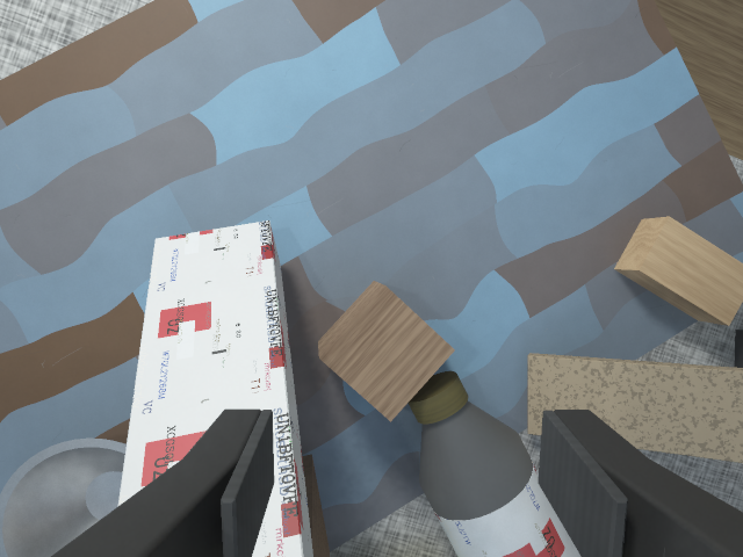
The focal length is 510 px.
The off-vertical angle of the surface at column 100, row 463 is 45 degrees.
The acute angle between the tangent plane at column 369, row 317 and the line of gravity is 90 degrees.
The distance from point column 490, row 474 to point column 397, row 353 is 0.073 meters.
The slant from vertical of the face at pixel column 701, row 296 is 90 degrees.
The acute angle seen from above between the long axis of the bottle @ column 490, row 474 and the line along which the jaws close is 62 degrees.
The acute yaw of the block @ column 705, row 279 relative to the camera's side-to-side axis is 30 degrees.
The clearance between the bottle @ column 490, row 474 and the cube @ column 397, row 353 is 0.004 meters.
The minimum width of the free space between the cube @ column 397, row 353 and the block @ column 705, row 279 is 0.117 meters.
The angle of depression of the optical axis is 83 degrees.
